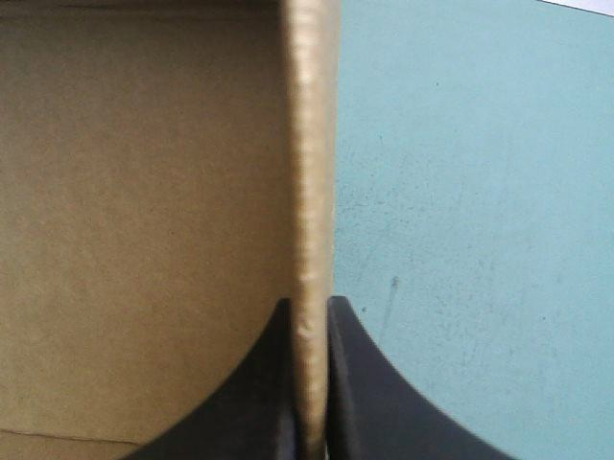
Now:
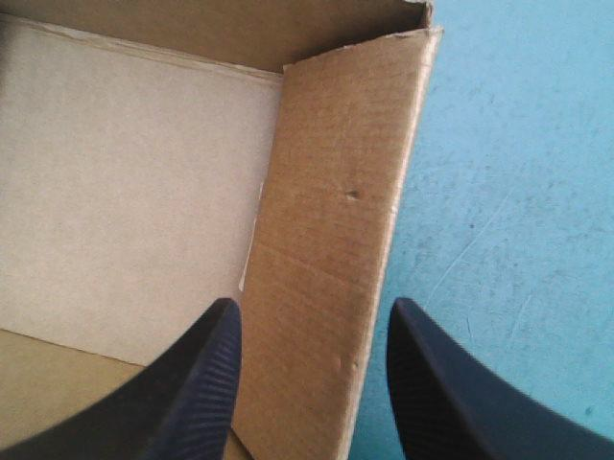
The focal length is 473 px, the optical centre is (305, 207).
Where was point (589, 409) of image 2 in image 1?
[363, 308]
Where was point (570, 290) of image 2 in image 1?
[346, 239]
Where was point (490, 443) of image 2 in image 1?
on the gripper
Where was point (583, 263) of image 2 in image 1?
[351, 223]
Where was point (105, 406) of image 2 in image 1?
on the gripper
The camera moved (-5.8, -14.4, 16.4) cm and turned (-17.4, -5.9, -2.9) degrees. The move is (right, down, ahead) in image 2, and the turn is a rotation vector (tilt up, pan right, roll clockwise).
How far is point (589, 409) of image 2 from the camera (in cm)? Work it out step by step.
In image 1: (363, 308)
Lens distortion: small
Corrected for the turn = (363, 308) rotated by (17.4, 5.9, 2.9) degrees = (410, 167)
Disparity in y = 167 − 409 = -242 px
Pixels from centre = 167 − 207 = -40 px
Depth = (focal length × move down − pixels from centre × move ahead) ÷ disparity = (473 × (-14.4) − (-40) × 16.4) ÷ (-242) = (-6811.2 − (-656)) ÷ (-242) = -6155.2 ÷ (-242) = 25.4 cm
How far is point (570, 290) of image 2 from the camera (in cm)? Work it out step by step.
In image 1: (346, 239)
Lens distortion: small
Corrected for the turn = (346, 239) rotated by (17.4, 5.9, 2.9) degrees = (400, 96)
Disparity in y = 96 − 290 = -194 px
Pixels from centre = 96 − 207 = -111 px
Depth = (focal length × move down − pixels from centre × move ahead) ÷ disparity = (473 × (-14.4) − (-111) × 16.4) ÷ (-194) = (-6811.2 − (-1820.4)) ÷ (-194) = -4990.8 ÷ (-194) = 25.7 cm
